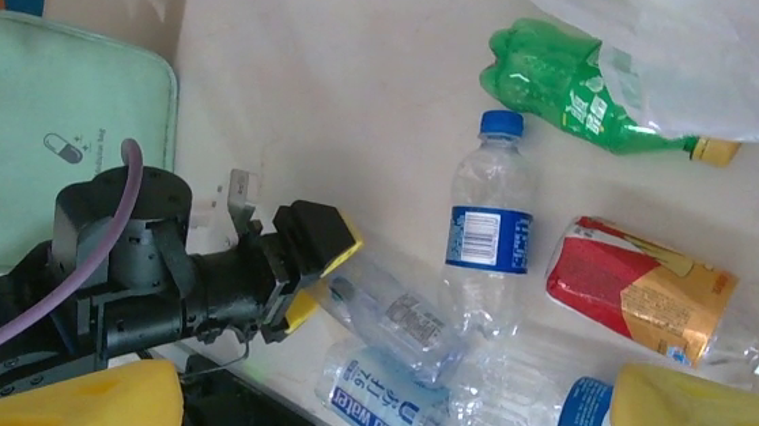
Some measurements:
> i'm wondering: would 50 cm forward leave the fingertips short of the blue-labelled bottle seen at (493, 187)?
no
> fingertips past the green bottle seen at (544, 74) after moving the gripper 20 cm forward?
no
> Should the robot move its gripper left or right to get away from the green bottle seen at (544, 74)?
left
> Which sideways direction is toward the blue-labelled bottle seen at (493, 187) for the gripper, left or right?
right
> Hey, in this wrist-cam shot, is the blue-labelled bottle seen at (493, 187) down or up from the green bottle seen at (544, 74)?
down
